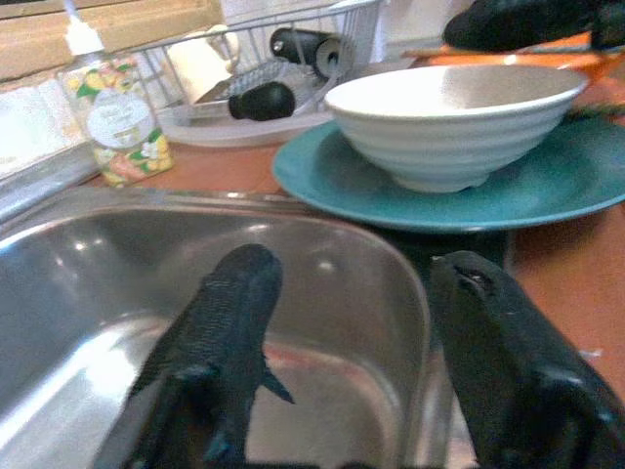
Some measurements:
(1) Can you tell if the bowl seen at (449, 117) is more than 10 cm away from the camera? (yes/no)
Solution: Yes
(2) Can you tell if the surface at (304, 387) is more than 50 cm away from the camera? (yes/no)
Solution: No
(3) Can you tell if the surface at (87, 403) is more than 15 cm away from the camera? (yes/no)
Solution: Yes
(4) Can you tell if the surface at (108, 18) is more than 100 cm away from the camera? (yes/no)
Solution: No
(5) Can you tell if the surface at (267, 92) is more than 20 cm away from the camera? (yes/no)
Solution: Yes
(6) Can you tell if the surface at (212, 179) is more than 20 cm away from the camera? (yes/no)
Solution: Yes
